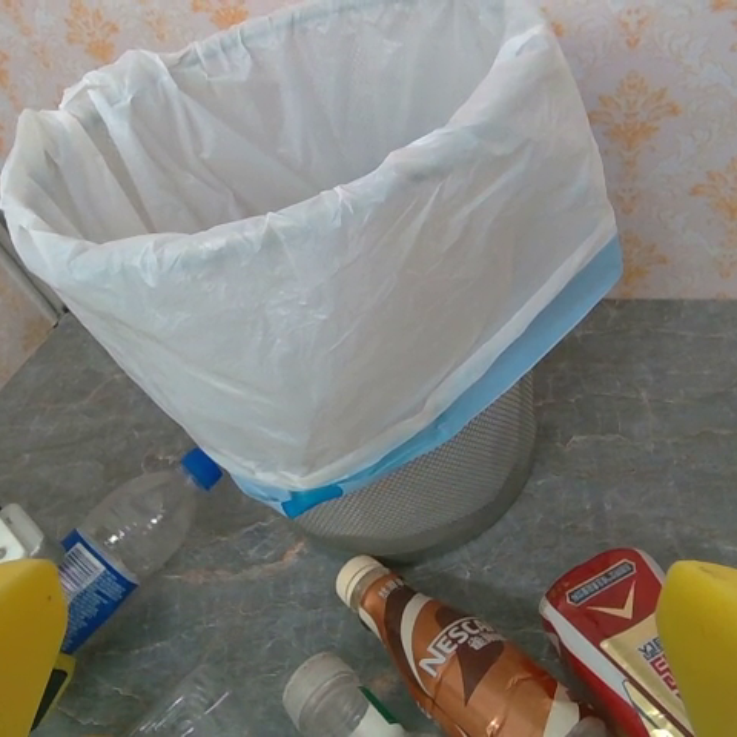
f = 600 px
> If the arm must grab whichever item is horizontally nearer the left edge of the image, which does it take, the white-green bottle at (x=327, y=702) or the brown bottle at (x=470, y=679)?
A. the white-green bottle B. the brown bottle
A
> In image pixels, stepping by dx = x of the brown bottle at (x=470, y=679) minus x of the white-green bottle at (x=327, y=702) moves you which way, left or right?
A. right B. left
A
